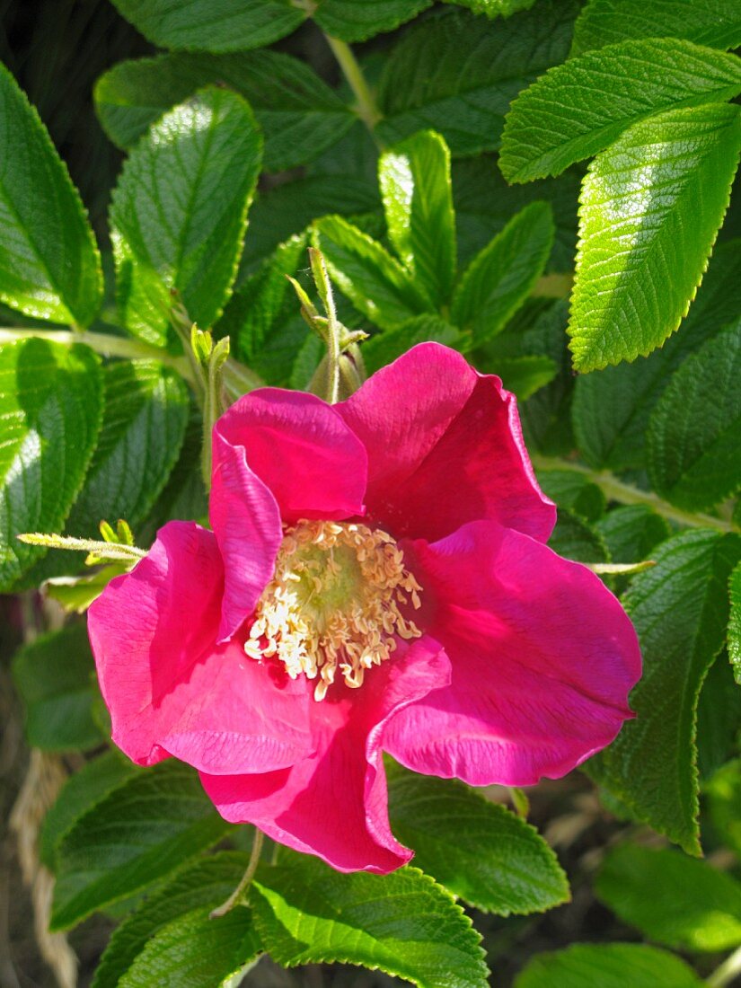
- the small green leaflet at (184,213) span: 4 cm
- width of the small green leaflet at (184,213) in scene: 2 cm
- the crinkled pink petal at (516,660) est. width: 3 cm
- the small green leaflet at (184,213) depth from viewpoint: 26 cm
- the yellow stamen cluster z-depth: 24 cm
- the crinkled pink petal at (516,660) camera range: 22 cm
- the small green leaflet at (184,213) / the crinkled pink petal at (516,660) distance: 9 cm
